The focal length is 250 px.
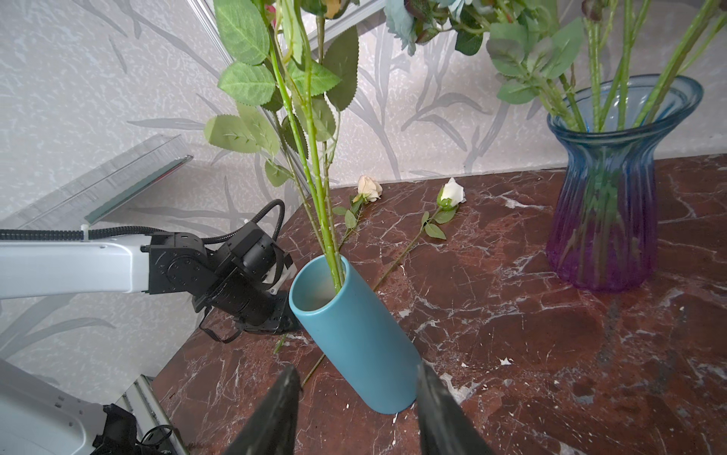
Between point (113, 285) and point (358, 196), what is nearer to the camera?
point (113, 285)

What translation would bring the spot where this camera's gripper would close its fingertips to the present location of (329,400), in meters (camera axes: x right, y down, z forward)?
(-0.037, 0.196, 0.300)

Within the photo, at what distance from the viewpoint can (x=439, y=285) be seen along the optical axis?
0.450 metres

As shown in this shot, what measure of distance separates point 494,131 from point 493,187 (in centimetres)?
12.2

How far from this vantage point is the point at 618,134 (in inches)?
8.40

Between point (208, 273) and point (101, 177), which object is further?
point (101, 177)

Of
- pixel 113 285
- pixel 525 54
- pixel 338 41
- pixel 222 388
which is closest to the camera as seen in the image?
pixel 338 41

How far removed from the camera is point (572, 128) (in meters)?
0.264

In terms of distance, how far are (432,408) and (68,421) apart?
1.575ft

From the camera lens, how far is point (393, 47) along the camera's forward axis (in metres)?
0.562

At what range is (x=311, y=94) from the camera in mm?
205

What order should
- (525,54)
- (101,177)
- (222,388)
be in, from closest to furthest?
(525,54) → (222,388) → (101,177)

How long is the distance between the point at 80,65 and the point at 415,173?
0.823 m

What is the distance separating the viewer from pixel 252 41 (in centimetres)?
21.0

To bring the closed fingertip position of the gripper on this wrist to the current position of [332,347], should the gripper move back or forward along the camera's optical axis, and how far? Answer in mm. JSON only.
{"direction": "forward", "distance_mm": 162}

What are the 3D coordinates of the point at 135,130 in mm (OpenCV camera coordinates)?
(-539, -230, 632)

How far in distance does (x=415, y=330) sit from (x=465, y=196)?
0.314 meters

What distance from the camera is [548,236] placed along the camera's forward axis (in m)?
0.425

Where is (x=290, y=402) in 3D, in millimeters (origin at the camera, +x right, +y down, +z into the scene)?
(-20, 50, 79)

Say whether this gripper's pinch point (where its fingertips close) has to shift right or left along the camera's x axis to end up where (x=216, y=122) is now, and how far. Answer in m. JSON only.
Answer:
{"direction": "left", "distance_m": 0.140}

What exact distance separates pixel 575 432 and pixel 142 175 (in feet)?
2.963

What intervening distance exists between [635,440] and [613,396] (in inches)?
1.39

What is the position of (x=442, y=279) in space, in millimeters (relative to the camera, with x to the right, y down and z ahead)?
(158, 83, 455)

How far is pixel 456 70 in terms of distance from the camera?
53.3 cm

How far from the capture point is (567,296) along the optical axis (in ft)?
1.146

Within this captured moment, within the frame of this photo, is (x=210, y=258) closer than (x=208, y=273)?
No

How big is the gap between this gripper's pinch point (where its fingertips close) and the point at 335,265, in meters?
0.173
